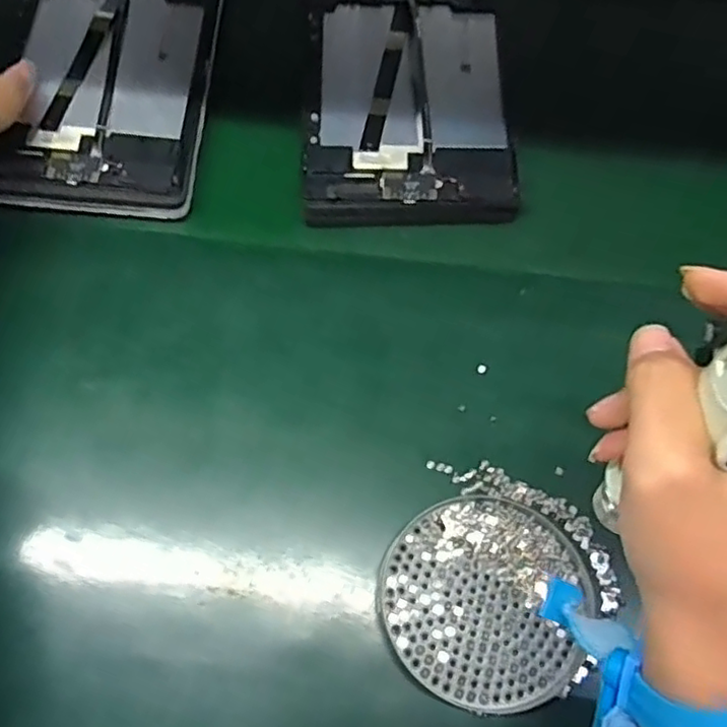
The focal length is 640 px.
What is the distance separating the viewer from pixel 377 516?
15.49 inches

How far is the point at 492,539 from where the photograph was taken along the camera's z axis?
0.376m

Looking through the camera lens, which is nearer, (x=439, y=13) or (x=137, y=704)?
(x=137, y=704)

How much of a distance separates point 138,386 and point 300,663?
204 millimetres

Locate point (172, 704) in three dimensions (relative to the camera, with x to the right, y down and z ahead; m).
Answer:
(-0.109, 0.196, 0.341)

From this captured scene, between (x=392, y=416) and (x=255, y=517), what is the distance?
110mm

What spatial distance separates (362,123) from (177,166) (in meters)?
0.138

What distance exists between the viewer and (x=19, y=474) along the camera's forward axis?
0.377 meters

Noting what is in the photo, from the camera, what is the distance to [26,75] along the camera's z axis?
46.2 centimetres

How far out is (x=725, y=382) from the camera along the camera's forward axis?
203 mm

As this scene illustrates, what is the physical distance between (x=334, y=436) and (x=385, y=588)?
0.104m

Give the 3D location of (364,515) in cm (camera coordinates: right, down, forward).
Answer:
(0.0, 9.5, 39.4)

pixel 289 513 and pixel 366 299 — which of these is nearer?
pixel 289 513

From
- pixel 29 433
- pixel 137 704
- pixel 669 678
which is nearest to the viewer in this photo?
pixel 669 678

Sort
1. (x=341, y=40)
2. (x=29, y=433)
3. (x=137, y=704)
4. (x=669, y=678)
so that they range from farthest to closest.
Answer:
(x=341, y=40)
(x=29, y=433)
(x=137, y=704)
(x=669, y=678)

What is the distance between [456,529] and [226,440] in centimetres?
15.4

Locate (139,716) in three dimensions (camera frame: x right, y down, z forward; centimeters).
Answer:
(-12.7, 20.2, 33.6)

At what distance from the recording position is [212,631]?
0.356 metres

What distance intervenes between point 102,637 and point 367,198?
33.3 cm

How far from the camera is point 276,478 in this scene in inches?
15.90

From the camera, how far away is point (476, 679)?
13.65 inches

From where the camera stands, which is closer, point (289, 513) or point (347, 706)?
point (347, 706)

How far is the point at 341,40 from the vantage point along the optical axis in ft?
1.684
